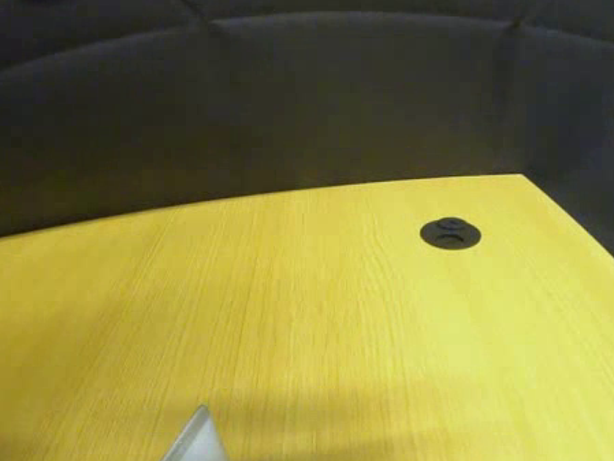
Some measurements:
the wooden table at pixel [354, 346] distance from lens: 26.9 centimetres
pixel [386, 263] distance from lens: 34.9 centimetres
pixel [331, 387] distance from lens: 24.0 centimetres
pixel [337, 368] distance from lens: 25.3 centimetres
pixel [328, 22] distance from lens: 36.6 centimetres
